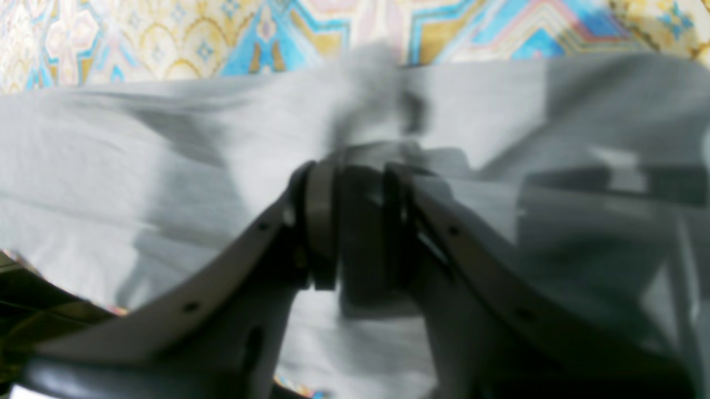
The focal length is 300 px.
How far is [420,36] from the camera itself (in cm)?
13.1

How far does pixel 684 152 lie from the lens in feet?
0.302

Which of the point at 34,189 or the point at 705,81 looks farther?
the point at 34,189

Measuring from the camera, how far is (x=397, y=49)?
5.25 inches

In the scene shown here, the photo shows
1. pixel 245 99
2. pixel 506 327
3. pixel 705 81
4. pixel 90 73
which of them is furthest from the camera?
pixel 90 73

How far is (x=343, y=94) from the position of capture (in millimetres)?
133

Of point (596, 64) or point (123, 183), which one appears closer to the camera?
point (596, 64)

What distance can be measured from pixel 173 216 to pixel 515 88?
0.613 ft

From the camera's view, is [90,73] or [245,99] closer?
[245,99]

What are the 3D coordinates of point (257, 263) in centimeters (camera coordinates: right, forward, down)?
(-2.3, 7.1, 1.5)

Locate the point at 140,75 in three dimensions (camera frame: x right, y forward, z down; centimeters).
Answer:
(-14.1, 19.8, -8.2)

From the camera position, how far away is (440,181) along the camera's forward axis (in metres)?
0.120

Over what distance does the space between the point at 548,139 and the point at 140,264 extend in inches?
9.33

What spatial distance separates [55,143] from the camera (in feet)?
0.706

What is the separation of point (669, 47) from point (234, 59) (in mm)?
189

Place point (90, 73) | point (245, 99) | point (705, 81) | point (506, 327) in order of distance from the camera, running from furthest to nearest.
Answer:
point (90, 73), point (245, 99), point (705, 81), point (506, 327)

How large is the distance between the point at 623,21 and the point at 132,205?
0.855ft

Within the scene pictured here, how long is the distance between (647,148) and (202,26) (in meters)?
0.214

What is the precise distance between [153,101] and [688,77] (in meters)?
0.242

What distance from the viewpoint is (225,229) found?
167 millimetres

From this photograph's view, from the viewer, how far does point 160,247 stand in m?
0.189

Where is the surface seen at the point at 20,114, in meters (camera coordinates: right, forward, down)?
(-0.271, 0.240, -0.069)

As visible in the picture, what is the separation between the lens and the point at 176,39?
182 mm
